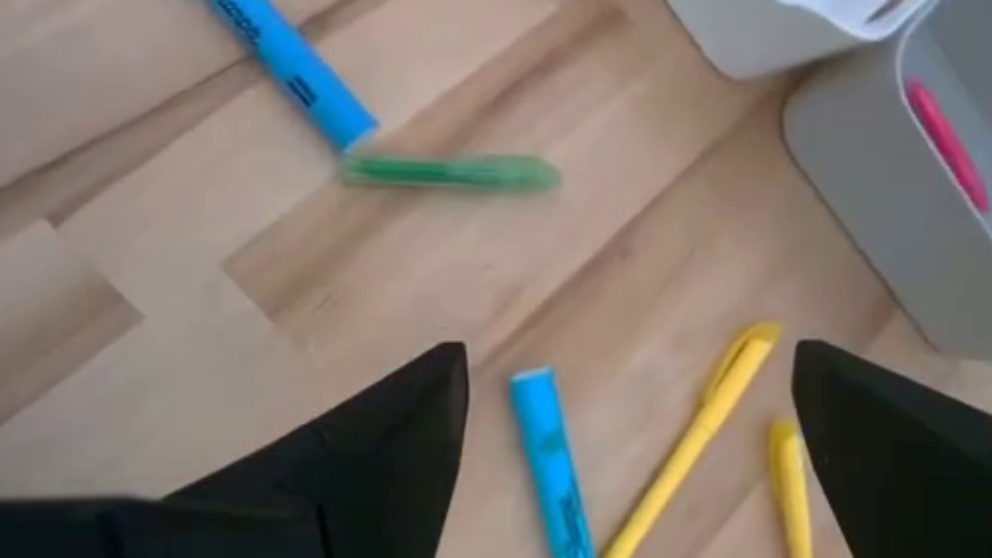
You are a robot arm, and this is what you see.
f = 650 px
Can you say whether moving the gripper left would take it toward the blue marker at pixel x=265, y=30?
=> yep
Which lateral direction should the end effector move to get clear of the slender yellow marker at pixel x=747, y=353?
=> left
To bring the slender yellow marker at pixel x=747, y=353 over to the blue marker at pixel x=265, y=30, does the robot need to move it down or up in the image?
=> up
